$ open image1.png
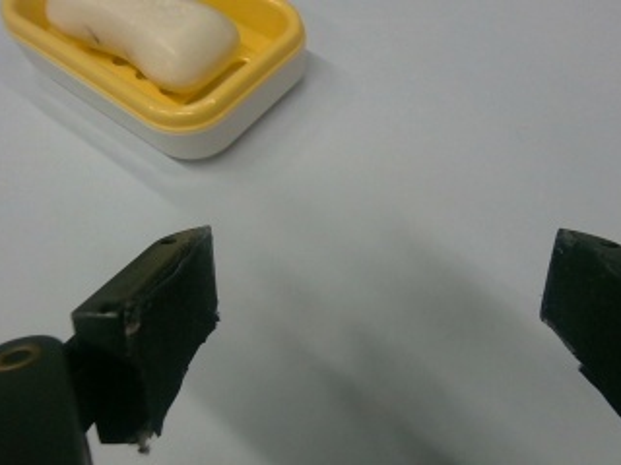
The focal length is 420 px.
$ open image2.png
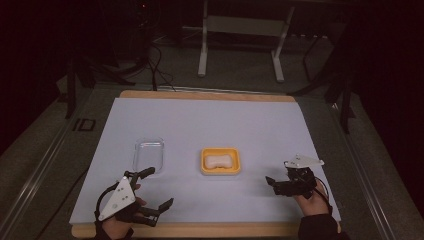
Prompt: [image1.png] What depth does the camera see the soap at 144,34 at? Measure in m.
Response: 0.191 metres

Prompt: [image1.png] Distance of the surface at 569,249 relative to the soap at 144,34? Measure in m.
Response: 0.190 metres

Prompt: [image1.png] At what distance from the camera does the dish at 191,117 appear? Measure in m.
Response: 0.176 metres

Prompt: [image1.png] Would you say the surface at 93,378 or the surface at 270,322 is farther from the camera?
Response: the surface at 270,322

